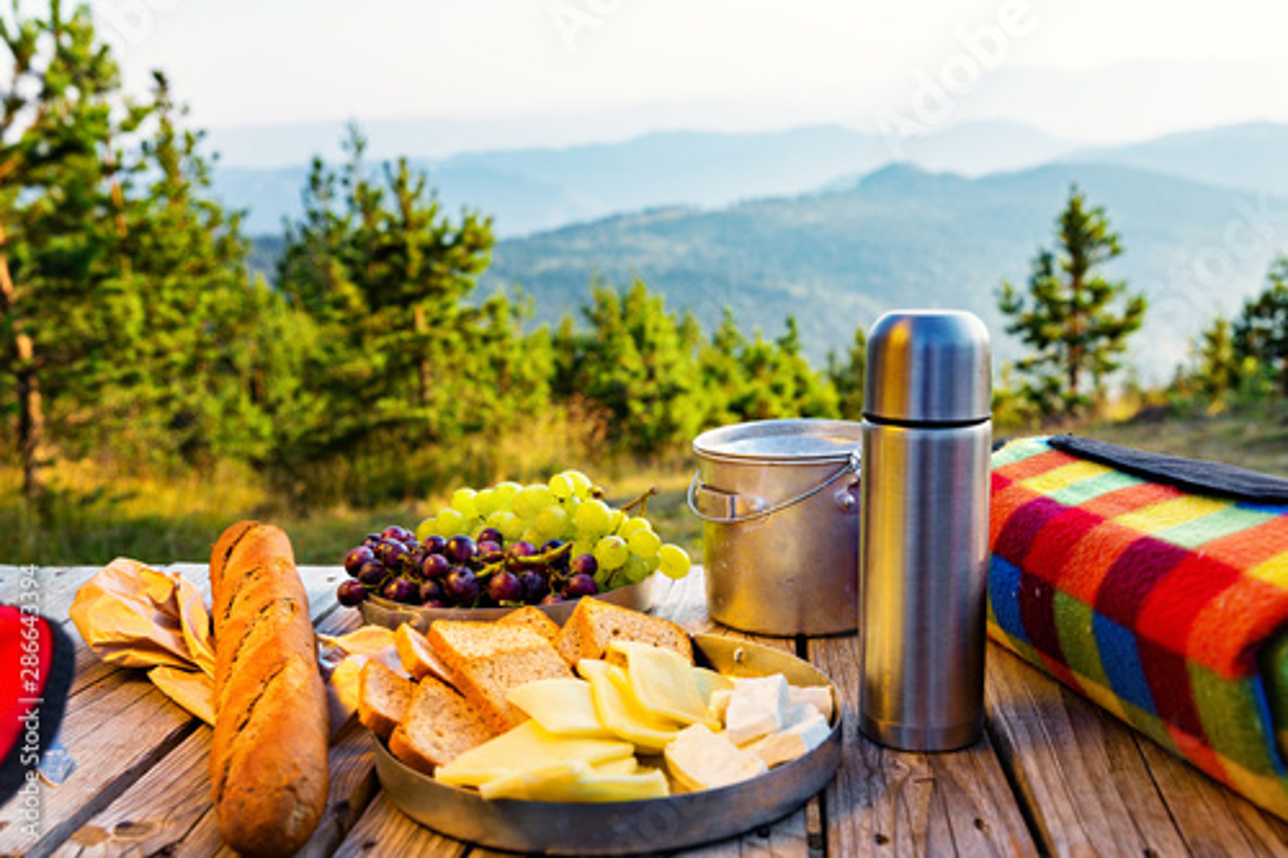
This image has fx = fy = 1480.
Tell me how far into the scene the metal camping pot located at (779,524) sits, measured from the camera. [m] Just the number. 0.975
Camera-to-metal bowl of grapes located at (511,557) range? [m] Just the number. 0.996
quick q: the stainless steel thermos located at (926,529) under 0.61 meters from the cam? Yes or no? no
